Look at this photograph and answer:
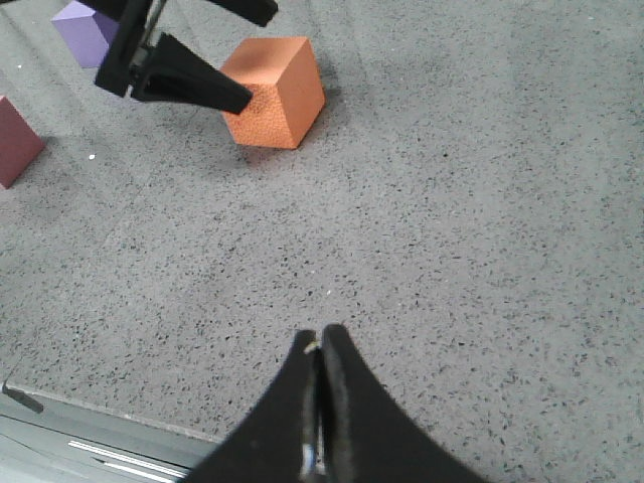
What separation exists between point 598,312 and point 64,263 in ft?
1.136

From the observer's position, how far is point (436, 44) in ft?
1.449

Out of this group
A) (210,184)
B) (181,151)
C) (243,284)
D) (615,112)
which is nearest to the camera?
(243,284)

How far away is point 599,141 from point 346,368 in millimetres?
301

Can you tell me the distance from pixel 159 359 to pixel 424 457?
25.3cm

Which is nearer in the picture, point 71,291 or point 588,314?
point 588,314

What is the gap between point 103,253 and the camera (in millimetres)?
364

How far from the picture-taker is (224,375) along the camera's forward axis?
273 mm

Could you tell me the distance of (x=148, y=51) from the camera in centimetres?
32.4

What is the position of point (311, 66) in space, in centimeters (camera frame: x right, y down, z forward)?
(-0.6, -12.8, 39.1)

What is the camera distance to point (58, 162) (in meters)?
0.461

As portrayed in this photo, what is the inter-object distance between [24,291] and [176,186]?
13.0 cm

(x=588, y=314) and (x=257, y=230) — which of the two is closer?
(x=588, y=314)

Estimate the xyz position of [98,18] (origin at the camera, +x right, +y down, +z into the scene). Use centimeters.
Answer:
(-23.9, -22.9, 54.1)

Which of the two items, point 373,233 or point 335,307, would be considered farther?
point 373,233

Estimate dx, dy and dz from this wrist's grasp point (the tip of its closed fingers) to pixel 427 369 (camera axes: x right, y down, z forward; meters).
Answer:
(0.051, 0.038, 0.132)

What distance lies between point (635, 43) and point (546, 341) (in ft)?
0.882

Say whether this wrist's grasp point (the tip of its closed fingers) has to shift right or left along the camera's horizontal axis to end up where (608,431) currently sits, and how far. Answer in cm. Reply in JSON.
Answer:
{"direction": "right", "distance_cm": 12.0}

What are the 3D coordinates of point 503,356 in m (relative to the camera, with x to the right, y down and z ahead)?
(0.090, 0.062, 0.244)

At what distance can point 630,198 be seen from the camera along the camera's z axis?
0.941 feet

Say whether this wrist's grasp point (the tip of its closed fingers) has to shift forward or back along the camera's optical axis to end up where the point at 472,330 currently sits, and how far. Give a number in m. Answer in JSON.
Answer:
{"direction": "forward", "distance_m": 0.140}

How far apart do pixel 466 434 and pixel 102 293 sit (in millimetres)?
246

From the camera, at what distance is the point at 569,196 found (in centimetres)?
29.8

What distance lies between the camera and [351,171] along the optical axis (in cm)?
35.9

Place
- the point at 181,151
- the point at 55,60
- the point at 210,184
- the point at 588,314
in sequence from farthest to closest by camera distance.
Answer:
the point at 55,60, the point at 181,151, the point at 210,184, the point at 588,314

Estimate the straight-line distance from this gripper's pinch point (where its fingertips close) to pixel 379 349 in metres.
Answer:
0.151

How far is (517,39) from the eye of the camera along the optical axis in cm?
41.7
